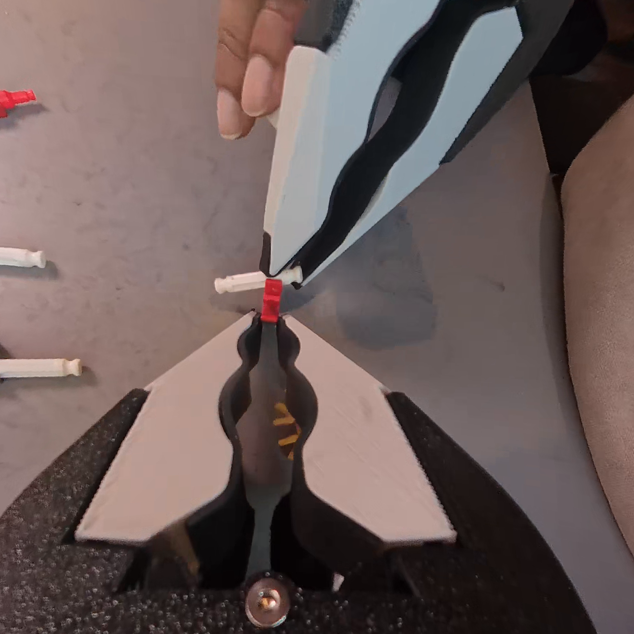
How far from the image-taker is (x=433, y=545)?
62mm

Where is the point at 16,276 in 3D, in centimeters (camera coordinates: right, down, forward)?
(-11.1, -1.4, 13.2)

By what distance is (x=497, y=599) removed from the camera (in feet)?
0.181

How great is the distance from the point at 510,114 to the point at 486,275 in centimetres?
11.5

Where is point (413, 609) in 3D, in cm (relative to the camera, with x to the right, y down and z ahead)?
(1.3, 4.0, 4.9)

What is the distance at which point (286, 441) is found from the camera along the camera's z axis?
14.3 cm

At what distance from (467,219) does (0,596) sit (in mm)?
228

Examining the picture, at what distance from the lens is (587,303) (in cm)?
20.3

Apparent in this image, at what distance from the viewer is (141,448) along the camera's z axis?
0.074 metres

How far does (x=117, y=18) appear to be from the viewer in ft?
0.622

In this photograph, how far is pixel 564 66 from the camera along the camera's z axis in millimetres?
294

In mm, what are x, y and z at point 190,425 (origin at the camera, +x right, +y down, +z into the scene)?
(-29, 25, 81)

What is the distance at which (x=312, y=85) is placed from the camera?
0.107 m

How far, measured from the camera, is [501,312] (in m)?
0.203
